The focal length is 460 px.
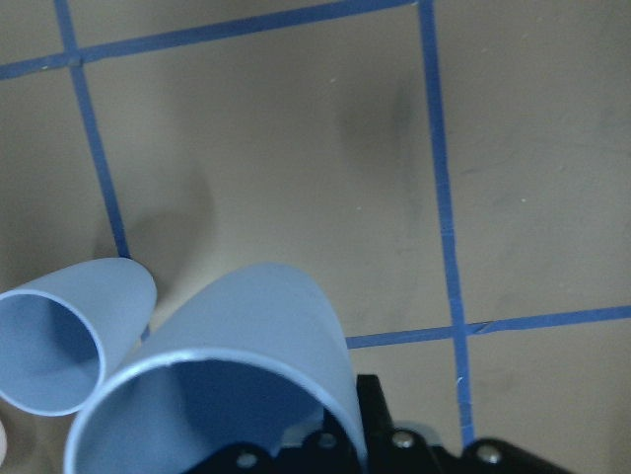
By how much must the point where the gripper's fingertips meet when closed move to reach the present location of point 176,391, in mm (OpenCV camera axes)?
(-64, -1, 9)

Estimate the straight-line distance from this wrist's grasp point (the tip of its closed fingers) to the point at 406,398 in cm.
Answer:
22.9

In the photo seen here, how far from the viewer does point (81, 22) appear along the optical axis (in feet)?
1.030

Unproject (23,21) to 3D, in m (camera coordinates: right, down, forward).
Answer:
(-0.205, -0.150, 0.316)

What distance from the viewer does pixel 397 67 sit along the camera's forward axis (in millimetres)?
307

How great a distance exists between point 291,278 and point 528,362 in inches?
8.72

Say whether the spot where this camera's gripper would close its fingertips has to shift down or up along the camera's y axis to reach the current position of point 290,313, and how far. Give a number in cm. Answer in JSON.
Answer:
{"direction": "up", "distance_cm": 3.4}

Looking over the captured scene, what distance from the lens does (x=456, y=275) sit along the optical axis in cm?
34.1

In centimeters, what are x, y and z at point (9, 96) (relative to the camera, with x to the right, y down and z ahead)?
(-22.4, -10.2, 33.1)

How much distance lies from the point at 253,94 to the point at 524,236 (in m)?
0.217

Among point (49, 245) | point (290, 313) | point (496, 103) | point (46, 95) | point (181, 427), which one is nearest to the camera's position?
point (290, 313)

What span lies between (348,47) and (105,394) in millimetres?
265

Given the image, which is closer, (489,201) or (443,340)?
(489,201)

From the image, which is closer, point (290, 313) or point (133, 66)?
point (290, 313)

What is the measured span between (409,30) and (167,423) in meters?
0.270

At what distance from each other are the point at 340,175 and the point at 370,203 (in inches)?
1.17

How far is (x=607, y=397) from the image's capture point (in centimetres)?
35.7

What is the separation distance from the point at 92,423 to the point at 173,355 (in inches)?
1.37

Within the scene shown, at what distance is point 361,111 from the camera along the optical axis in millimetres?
316

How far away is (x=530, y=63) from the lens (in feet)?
0.987

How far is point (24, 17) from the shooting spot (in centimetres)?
31.6

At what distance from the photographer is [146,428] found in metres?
0.149

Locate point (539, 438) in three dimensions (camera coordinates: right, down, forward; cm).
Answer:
(18.0, 16.3, 37.0)

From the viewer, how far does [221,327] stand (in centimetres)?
11.9

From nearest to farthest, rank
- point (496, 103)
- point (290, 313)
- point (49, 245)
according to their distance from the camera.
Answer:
point (290, 313) < point (496, 103) < point (49, 245)

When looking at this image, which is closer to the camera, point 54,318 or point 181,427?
point 181,427

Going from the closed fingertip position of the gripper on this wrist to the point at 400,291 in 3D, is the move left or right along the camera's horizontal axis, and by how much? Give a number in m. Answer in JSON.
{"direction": "right", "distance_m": 0.051}
